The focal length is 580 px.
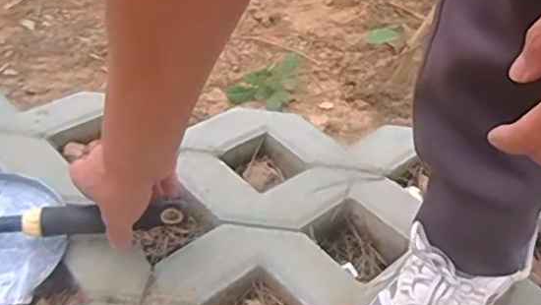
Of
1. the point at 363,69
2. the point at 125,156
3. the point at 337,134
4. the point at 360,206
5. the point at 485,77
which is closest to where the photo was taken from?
the point at 485,77

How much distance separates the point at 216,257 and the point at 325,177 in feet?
0.553

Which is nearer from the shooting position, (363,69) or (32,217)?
(32,217)

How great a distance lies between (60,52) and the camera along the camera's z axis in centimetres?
92.5

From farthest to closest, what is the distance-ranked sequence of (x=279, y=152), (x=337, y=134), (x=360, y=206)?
(x=337, y=134), (x=279, y=152), (x=360, y=206)

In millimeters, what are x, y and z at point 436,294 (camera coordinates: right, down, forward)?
(123, 105, 440)

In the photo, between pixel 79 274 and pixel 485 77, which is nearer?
pixel 485 77

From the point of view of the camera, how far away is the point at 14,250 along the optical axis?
530 millimetres

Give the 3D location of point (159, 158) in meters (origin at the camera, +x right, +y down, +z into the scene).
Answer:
(-0.083, 0.005, 0.431)

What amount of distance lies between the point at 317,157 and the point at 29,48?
53.4 cm

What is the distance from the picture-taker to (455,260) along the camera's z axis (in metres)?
0.445

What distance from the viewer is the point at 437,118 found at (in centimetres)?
41.3

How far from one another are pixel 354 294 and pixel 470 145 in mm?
209

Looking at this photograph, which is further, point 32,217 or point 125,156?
point 32,217

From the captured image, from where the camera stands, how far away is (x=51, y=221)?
1.714ft

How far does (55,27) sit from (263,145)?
0.495 meters

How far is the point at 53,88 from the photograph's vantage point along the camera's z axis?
83.9cm

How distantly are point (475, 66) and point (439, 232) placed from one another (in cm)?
14.1

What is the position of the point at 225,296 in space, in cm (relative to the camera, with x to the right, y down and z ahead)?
(-4.2, 13.3, 54.4)

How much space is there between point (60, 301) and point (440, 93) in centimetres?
38.3

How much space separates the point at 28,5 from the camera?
101.8 cm

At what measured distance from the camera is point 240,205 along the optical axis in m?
0.608

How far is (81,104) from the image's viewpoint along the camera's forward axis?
70.8 cm
